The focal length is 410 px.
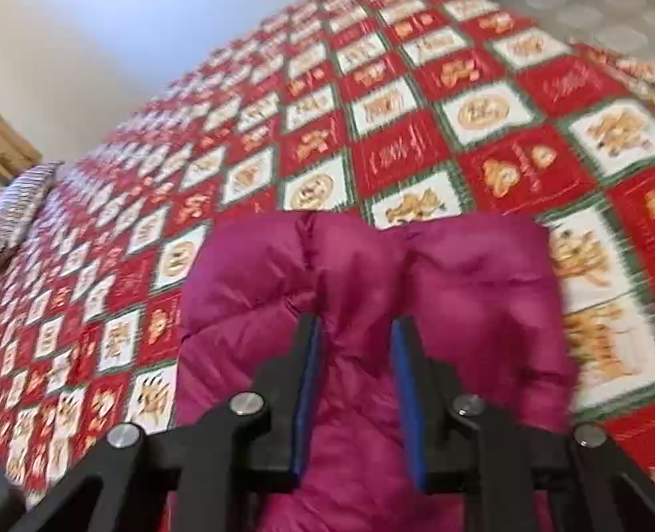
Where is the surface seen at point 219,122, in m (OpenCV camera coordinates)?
(-0.209, -0.268, 0.721)

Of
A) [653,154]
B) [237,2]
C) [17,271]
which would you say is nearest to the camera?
[653,154]

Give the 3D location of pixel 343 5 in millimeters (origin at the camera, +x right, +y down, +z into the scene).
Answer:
(29, -591, 791)

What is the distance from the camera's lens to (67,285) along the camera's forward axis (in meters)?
0.696

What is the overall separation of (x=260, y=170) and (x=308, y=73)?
0.802 feet

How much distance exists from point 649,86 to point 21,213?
6.188 feet

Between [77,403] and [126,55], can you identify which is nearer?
[77,403]

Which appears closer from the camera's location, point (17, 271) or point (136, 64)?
point (17, 271)

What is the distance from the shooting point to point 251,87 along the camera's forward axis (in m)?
0.752

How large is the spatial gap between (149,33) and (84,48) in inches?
16.64

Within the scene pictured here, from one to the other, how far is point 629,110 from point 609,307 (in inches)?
7.57

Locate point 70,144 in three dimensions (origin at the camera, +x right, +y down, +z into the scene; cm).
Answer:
(-168.2, -73.9, 217.0)

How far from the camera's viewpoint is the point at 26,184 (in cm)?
138.7

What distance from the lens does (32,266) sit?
3.131 ft

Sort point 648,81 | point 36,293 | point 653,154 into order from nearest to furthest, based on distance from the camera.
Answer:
point 653,154, point 648,81, point 36,293

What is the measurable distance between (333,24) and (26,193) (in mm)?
1454

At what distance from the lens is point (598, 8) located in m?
1.256

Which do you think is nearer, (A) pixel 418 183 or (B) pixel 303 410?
(B) pixel 303 410

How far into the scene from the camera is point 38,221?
1.277m

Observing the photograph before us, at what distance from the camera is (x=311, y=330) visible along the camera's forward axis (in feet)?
0.346

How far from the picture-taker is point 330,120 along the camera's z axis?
50.1cm

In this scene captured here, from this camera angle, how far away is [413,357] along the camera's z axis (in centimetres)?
9.4

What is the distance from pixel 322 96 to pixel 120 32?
1.965 meters
